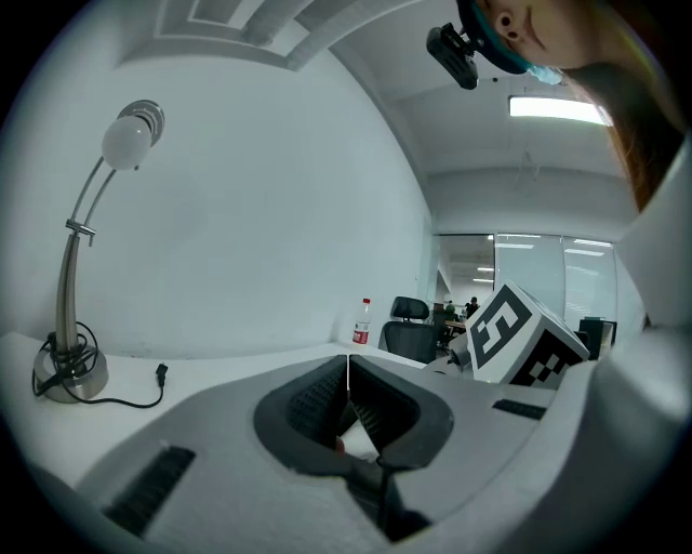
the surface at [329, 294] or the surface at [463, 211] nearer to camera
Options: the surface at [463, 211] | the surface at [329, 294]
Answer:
the surface at [329, 294]
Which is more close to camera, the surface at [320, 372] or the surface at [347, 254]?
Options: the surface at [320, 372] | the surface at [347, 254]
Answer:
the surface at [320, 372]
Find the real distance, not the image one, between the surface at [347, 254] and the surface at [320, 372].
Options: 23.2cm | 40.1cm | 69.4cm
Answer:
69.4cm
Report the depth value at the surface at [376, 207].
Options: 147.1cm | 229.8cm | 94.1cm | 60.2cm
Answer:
94.1cm
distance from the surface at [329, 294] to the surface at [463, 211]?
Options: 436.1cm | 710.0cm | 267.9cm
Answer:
267.9cm
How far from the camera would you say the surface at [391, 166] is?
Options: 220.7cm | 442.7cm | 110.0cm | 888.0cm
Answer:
110.0cm
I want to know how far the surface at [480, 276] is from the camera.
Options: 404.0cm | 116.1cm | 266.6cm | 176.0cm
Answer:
266.6cm
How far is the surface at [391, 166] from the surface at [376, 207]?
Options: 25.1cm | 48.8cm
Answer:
48.8cm
